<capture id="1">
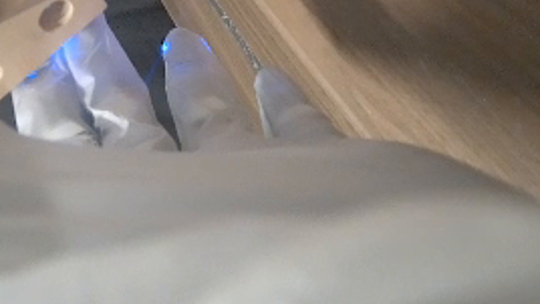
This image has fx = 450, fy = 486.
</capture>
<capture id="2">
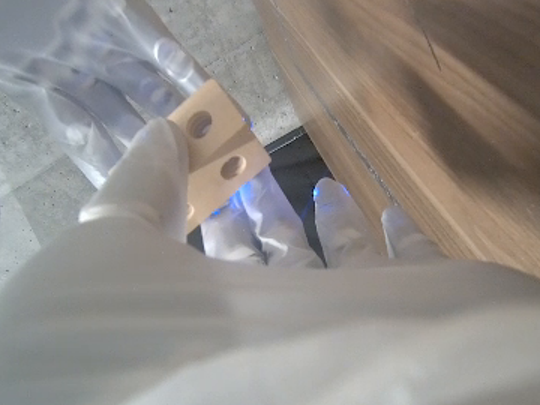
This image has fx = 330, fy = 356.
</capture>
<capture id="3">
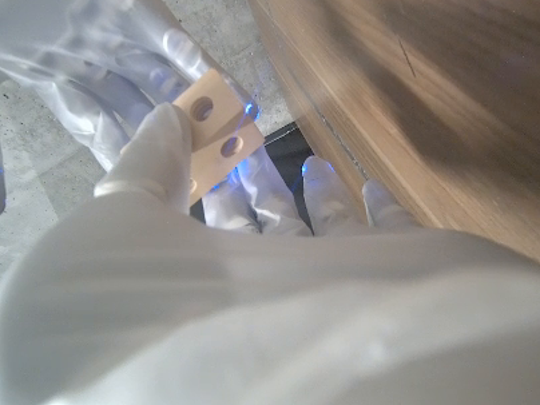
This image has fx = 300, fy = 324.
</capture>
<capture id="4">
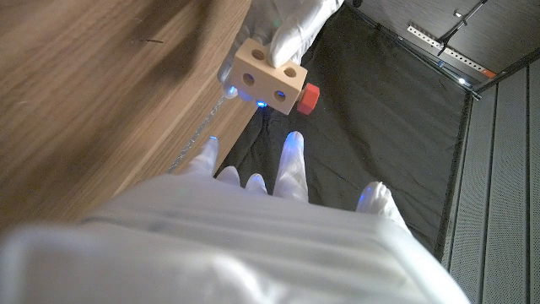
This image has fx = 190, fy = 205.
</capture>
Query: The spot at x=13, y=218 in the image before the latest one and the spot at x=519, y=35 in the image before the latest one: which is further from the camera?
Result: the spot at x=13, y=218 in the image before the latest one
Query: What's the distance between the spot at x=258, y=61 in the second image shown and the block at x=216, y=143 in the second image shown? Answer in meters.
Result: 0.699 metres
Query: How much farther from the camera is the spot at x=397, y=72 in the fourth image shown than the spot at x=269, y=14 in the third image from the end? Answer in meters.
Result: 0.293 metres
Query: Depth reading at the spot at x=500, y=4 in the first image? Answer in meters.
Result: 0.131 metres
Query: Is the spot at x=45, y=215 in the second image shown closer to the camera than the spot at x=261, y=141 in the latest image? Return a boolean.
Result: false
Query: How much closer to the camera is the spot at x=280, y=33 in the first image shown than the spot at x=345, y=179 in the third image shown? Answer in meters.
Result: 0.226 metres
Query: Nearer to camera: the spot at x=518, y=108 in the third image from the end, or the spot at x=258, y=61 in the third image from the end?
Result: the spot at x=518, y=108 in the third image from the end
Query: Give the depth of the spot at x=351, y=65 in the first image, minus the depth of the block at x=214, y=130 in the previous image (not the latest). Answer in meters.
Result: 0.083 metres
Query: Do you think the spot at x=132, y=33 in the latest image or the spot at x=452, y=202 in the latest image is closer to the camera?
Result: the spot at x=132, y=33 in the latest image
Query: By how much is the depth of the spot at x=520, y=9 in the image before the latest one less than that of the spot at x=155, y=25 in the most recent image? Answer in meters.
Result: 0.096 metres
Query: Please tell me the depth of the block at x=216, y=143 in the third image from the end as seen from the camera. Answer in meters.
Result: 0.135 metres
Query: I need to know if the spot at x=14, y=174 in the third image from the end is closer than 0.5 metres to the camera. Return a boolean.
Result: false
